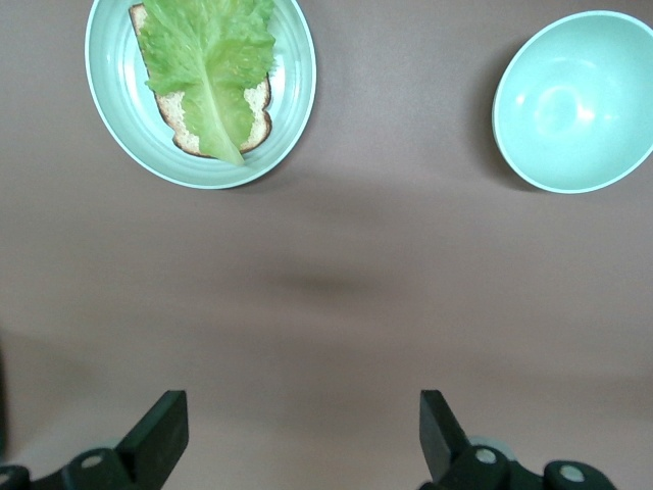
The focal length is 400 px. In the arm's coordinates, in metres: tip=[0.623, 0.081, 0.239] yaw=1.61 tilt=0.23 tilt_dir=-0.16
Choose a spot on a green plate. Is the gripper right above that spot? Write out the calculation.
Green plate: at (116, 74)
Where the gripper would land: (330, 235)
Offset right in the image ≈ -0.187 m
Offset up in the image ≈ 0.155 m
Image right, in the arm's axes = (cos(yaw), sin(yaw)) = (cos(1.61), sin(1.61)) = (-0.039, 0.999)
Image up, in the arm's axes = (-sin(yaw), cos(yaw)) = (-0.999, -0.039)
Move = offset right × image right + offset up × image up = -0.187 × (-0.039, 0.999) + 0.155 × (-0.999, -0.039) = (-0.148, -0.193) m
New position = tip + move = (0.623, 0.081) + (-0.148, -0.193) = (0.475, -0.112) m
Distance to move = √((-0.148)² + (-0.193)²) = 0.243 m
Lined up (within 0.02 m)? 0.243 ≥ 0.02, so no
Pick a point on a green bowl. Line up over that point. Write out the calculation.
Green bowl: at (572, 111)
Where the gripper would land: (330, 235)
Offset right in the image ≈ 0.218 m
Offset up in the image ≈ 0.115 m
Image right, in the arm's axes = (cos(yaw), sin(yaw)) = (cos(1.61), sin(1.61)) = (-0.039, 0.999)
Image up, in the arm's axes = (-sin(yaw), cos(yaw)) = (-0.999, -0.039)
Move = offset right × image right + offset up × image up = 0.218 × (-0.039, 0.999) + 0.115 × (-0.999, -0.039) = (-0.123, 0.213) m
New position = tip + move = (0.623, 0.081) + (-0.123, 0.213) = (0.500, 0.294) m
Distance to move = √((-0.123)² + 0.213²) = 0.246 m
Lined up already (within 0.02 m)? 0.246 ≥ 0.02, so no
